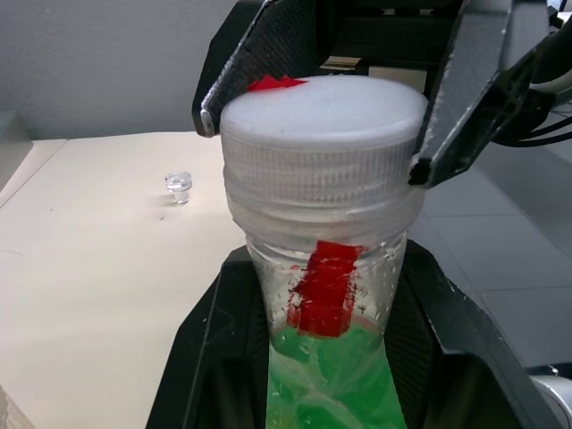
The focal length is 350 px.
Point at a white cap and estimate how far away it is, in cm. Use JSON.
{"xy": [290, 189], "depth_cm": 5.4}
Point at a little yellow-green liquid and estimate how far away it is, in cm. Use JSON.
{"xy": [331, 383], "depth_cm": 7.9}
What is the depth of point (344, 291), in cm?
6.1
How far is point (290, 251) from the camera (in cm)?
6.0
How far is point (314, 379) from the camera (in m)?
0.079
